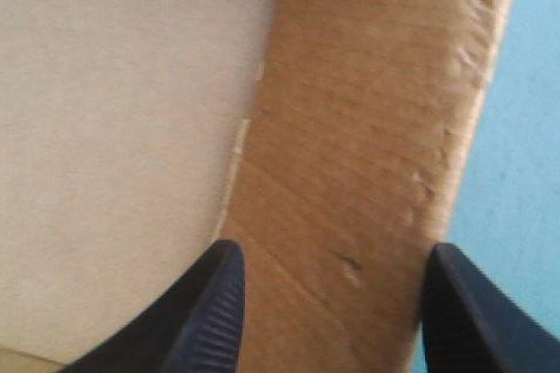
**Question:** What's the left-right separation from the fingertips to the box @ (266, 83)? Tell me briefly.
**Answer:** Best guess: 2.3 centimeters to the left.

**Question:** How far is the box beyond where the jaws currently end, along the gripper axis? Tell me briefly.
**Answer:** Around 9.1 centimeters to go.

